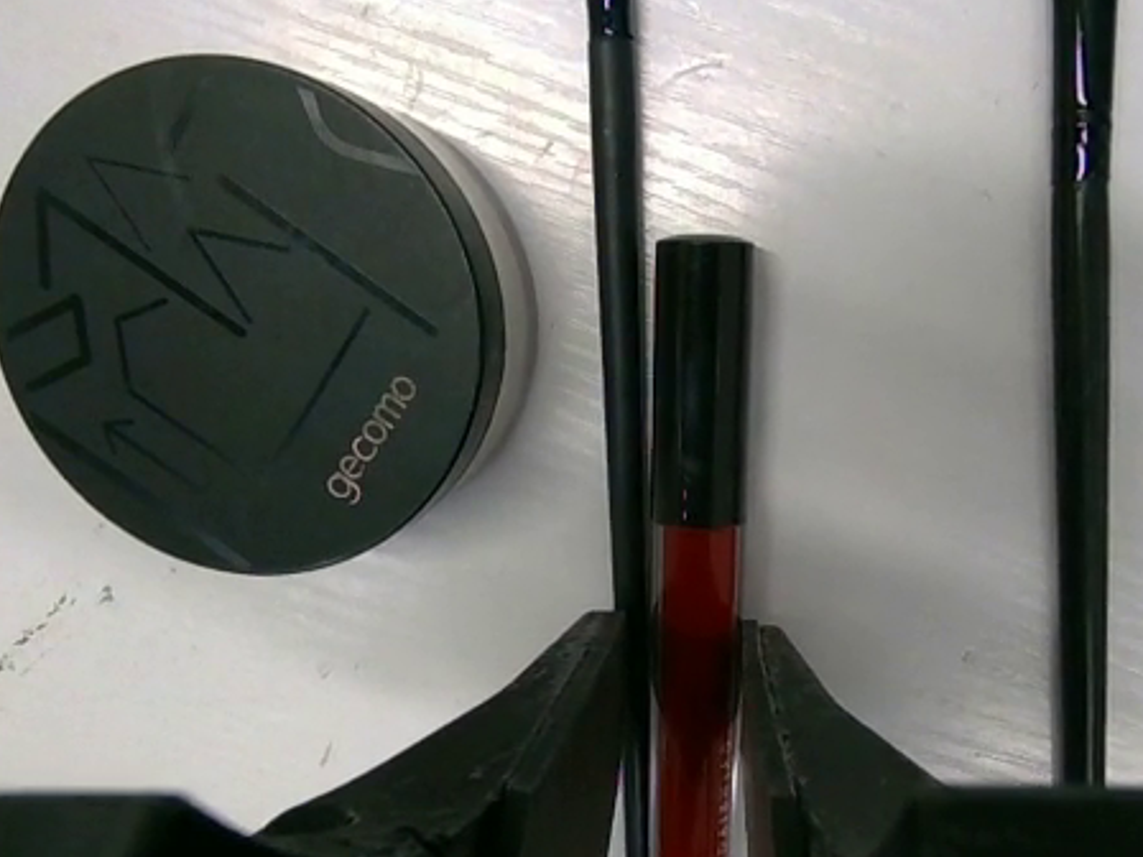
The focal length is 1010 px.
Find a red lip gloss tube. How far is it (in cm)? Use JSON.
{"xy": [702, 271], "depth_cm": 13.2}
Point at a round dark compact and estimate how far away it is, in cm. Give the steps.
Pixel: (266, 314)
Edge pixels: (150, 542), (352, 98)
Apparent size = sqrt((352 - 150)**2 + (542 - 98)**2) = 488 px
Real size ~ 6.1 cm
Distance = focal length * real size / apparent size = 1010 * 6.1 / 488 = 12.6 cm
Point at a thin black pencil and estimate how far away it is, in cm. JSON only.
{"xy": [1088, 628], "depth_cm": 14.6}
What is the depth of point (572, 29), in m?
0.134
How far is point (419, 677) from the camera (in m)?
0.160
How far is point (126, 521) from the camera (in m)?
0.127
